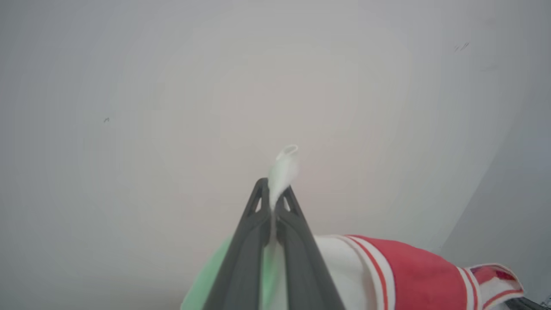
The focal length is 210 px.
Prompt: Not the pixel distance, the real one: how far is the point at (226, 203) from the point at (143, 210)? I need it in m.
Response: 0.135 m.

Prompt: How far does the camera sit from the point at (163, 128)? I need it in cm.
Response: 31.9 cm.

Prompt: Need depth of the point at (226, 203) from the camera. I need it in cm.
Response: 36.9 cm.

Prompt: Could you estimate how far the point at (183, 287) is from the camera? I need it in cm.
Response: 39.8 cm.

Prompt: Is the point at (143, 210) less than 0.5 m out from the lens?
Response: Yes.

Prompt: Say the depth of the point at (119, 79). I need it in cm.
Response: 29.4 cm.

